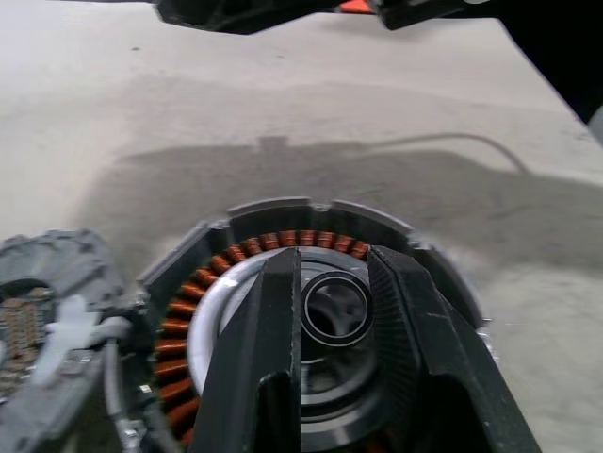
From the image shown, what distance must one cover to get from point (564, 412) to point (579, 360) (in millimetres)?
20

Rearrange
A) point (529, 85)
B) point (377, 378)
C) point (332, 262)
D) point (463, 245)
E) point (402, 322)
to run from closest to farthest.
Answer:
point (402, 322), point (377, 378), point (332, 262), point (463, 245), point (529, 85)

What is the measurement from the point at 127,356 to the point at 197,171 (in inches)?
4.18

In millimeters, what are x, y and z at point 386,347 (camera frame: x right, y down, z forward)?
(18, 25, 78)

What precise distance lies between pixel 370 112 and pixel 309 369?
17.1 centimetres

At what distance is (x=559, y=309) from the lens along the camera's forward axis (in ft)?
0.395

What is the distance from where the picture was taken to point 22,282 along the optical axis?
0.114 m

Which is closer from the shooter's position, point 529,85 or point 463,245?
point 463,245

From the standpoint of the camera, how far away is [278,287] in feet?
0.259

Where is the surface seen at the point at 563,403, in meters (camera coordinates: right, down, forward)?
(0.070, 0.047, 0.099)

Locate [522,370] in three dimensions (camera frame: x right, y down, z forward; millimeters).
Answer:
(63, 40, 105)

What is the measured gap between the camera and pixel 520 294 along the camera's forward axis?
124mm

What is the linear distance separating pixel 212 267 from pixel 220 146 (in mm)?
103

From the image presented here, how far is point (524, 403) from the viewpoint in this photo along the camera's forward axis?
9.8 cm

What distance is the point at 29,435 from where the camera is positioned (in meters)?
0.075

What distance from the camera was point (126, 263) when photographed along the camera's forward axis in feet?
0.441

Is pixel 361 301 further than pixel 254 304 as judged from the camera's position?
Yes

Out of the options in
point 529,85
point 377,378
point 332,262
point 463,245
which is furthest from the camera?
point 529,85

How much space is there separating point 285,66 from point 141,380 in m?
0.243

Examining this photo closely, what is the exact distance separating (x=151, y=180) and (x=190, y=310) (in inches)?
3.74

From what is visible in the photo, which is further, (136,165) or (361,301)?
(136,165)

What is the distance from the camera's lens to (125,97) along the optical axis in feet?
0.789

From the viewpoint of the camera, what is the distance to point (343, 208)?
12.7 centimetres
